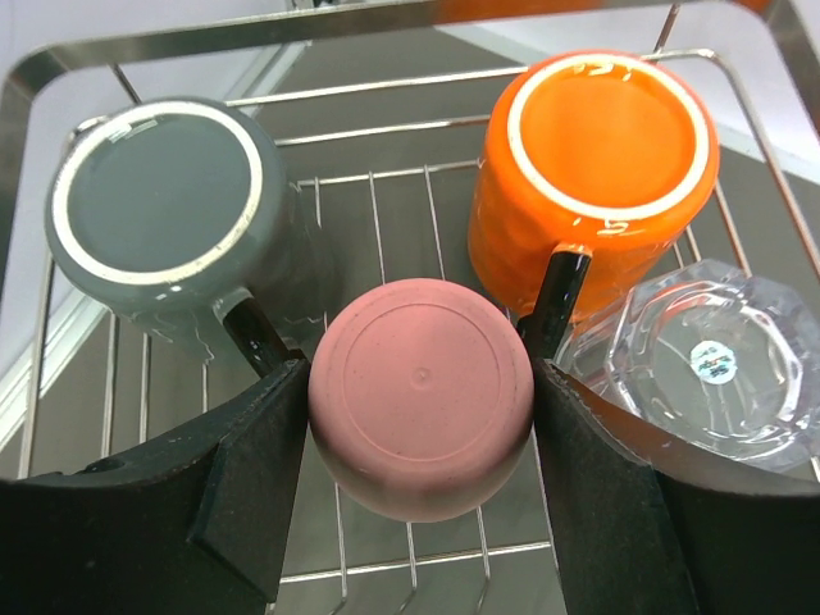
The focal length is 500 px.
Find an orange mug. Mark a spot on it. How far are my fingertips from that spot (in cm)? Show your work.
Where the fingertips would meet: at (419, 372), depth ≈ 14.9 cm
Orange mug: at (601, 141), depth ≈ 17.7 cm
Forward = object depth - fingertip depth = 17.7 - 14.9 = 2.8 cm
Right of the fingertips ≈ 6.5 cm
Down from the fingertips ≈ -7.9 cm
Distance = √(forward² + right² + down²) = √(2.8² + 6.5² + (-7.9)²) = 10.6 cm
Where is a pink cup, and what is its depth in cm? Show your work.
Pixel: (420, 396)
Opposite edges: (354, 499), (486, 300)
Span in the image = √((486 - 354)² + (499 - 300)²) = 239 px
True span ≈ 6.2 cm
Depth = focal length × true span / span in the image = 500 × 6.2 / 239 = 13.0 cm
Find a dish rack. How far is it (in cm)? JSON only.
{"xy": [256, 32], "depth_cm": 19.3}
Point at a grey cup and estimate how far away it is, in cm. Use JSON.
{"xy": [160, 210], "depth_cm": 16.4}
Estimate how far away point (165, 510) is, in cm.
6.6
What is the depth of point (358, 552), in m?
0.22
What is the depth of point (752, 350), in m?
0.15
